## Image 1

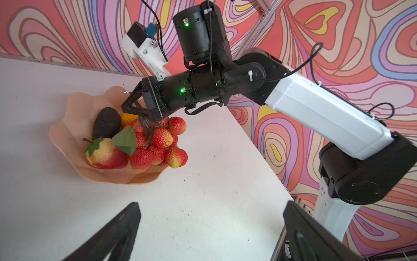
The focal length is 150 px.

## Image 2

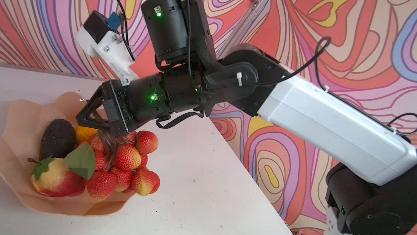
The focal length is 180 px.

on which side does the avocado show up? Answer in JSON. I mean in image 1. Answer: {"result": "left"}
